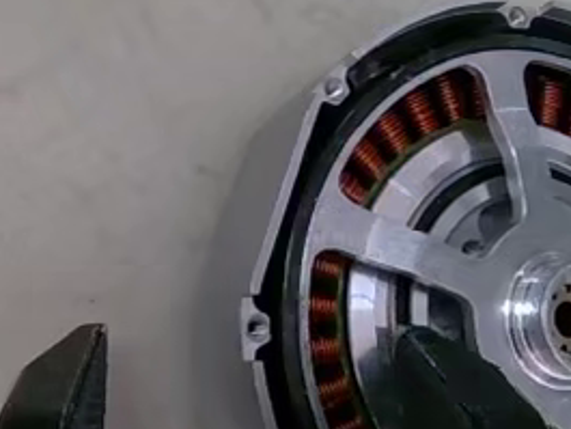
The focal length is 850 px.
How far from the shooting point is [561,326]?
0.126 m

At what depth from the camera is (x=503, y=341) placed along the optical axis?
0.120 meters

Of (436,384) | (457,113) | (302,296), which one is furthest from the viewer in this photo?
(457,113)

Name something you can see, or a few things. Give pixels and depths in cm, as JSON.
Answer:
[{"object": "motor housing", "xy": [283, 363], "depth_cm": 10.8}, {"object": "spoked rotor", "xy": [552, 307], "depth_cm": 12.3}]

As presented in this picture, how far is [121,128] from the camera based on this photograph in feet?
0.430

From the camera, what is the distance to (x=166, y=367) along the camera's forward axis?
12.6cm

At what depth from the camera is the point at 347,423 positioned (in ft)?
0.368

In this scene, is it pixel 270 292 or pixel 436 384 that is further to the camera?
pixel 270 292

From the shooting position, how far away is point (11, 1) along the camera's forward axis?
0.128m

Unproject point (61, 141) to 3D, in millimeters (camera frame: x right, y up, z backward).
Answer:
(-34, 11, -127)

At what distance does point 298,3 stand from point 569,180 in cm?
5.3

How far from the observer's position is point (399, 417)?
11.6 cm

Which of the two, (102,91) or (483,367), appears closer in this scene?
(483,367)

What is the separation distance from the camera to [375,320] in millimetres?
118

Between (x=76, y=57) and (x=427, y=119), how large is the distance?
0.054 metres

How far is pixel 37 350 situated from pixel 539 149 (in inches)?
3.08

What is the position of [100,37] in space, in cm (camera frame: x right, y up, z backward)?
(-2.9, 2.8, -13.3)

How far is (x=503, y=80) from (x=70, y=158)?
6.5 cm
